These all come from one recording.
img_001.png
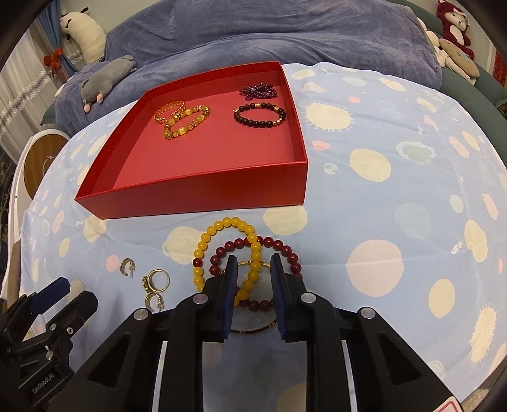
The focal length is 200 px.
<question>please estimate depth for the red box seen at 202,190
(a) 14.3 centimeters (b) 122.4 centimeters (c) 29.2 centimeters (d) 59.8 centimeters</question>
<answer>a</answer>
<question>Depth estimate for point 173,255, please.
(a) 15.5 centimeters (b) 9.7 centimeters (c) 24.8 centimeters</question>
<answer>a</answer>
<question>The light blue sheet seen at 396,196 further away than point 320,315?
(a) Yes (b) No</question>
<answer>a</answer>
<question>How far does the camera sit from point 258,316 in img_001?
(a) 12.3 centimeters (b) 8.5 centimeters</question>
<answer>a</answer>
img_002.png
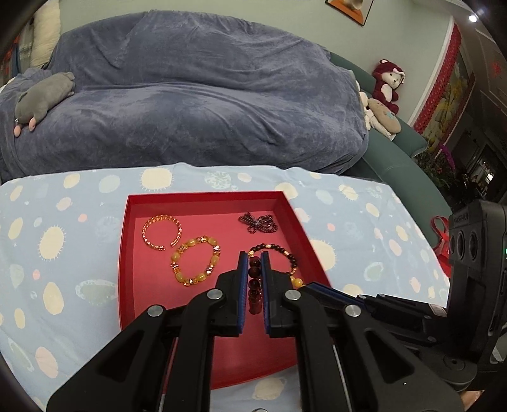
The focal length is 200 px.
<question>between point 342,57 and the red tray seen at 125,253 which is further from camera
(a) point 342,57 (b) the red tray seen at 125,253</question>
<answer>a</answer>
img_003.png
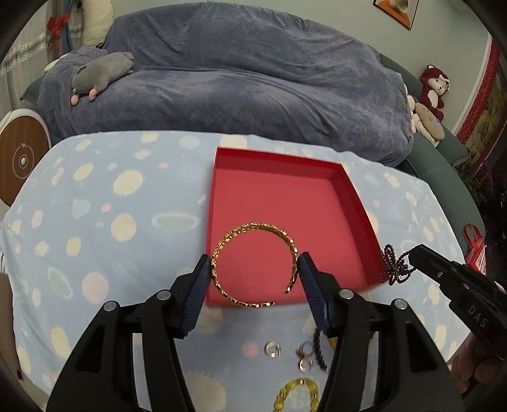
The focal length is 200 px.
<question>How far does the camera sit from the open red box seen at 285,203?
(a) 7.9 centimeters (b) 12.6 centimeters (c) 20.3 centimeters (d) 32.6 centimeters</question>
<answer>d</answer>
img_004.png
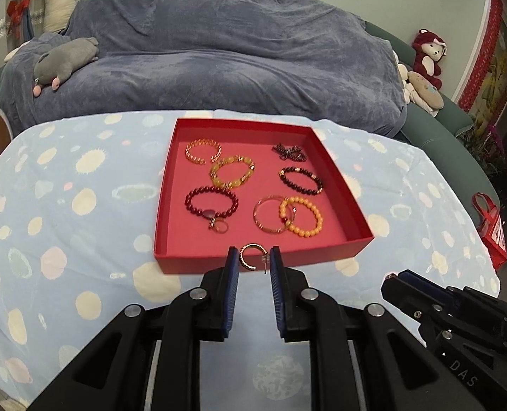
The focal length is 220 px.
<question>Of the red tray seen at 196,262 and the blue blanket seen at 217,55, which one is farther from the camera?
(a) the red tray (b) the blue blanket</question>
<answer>b</answer>
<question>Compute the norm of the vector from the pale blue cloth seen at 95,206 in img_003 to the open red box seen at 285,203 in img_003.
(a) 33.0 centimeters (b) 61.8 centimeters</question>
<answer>a</answer>
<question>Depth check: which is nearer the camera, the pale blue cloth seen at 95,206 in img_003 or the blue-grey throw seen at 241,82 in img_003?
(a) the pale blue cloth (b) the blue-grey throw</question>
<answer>a</answer>
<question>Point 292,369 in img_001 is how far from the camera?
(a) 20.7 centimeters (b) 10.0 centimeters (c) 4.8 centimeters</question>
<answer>b</answer>
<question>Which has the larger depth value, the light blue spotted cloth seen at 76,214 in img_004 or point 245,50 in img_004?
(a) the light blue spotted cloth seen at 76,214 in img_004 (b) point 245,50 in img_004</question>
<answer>b</answer>
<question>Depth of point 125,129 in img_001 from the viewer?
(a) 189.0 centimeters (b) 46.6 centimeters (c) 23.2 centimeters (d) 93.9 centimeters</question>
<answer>c</answer>
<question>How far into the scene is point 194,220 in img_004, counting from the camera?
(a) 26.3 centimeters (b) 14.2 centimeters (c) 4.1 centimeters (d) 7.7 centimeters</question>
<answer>a</answer>
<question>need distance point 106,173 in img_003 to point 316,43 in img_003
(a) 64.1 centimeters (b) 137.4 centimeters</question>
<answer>b</answer>
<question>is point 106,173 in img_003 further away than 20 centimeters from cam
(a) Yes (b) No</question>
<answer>a</answer>
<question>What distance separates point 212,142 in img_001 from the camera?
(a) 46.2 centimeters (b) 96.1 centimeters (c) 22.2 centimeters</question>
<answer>c</answer>
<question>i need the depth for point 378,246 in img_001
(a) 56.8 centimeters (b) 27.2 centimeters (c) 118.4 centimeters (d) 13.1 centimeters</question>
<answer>d</answer>
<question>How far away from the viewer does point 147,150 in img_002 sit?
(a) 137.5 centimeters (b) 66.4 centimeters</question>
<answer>b</answer>
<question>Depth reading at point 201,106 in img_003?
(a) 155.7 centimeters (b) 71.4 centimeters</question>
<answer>b</answer>
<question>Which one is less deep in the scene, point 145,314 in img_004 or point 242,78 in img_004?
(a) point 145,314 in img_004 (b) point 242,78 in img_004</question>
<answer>a</answer>
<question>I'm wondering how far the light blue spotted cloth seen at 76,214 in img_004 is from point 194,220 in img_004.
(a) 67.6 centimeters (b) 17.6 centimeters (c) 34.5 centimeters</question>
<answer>b</answer>
